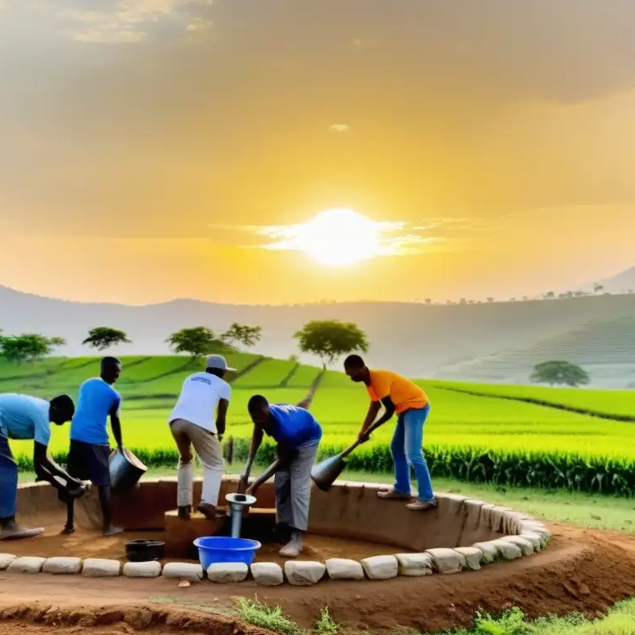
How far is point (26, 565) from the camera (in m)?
5.91
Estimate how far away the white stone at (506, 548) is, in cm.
610.2
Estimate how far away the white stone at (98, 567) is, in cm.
571.1
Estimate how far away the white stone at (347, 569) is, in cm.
543.4
